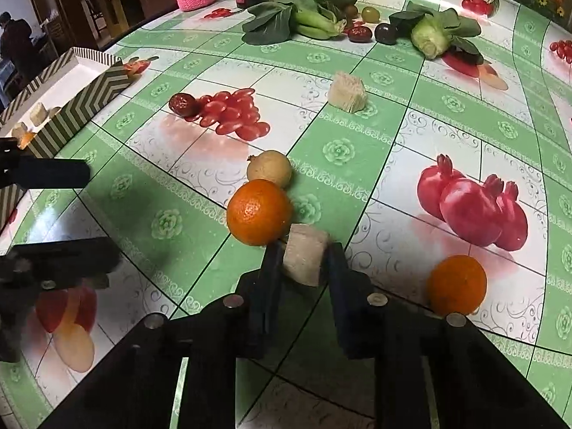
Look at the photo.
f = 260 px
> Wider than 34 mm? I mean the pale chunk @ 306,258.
No
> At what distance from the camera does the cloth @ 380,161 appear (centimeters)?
16.3 cm
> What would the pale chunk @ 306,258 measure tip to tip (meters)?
0.026 m
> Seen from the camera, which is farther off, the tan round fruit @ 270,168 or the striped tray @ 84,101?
The striped tray
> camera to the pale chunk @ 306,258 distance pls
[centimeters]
10.7 cm
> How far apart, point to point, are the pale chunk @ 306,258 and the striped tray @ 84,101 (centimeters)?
27.2 cm
